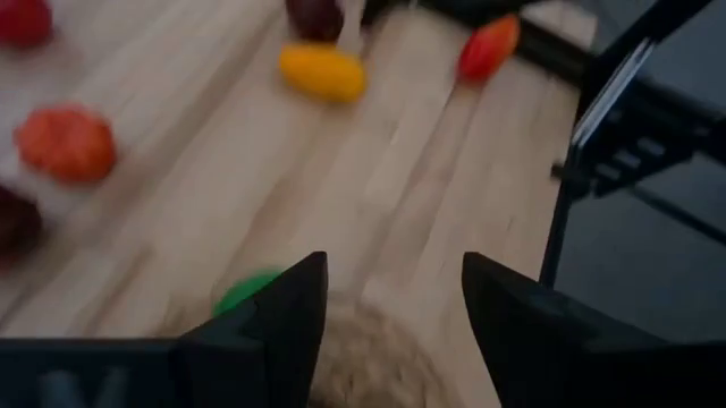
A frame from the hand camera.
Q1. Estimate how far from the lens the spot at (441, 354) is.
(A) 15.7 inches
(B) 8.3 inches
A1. A

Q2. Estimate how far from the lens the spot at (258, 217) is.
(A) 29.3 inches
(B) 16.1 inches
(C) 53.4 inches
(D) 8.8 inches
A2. B

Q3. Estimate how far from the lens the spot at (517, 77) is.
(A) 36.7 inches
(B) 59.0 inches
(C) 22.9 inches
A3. C

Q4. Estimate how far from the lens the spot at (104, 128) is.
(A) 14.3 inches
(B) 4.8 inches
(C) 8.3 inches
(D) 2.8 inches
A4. A

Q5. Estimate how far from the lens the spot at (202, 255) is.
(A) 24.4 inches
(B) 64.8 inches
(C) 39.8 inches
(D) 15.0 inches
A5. D

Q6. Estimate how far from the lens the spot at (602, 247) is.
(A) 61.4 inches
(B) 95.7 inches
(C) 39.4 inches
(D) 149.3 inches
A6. A

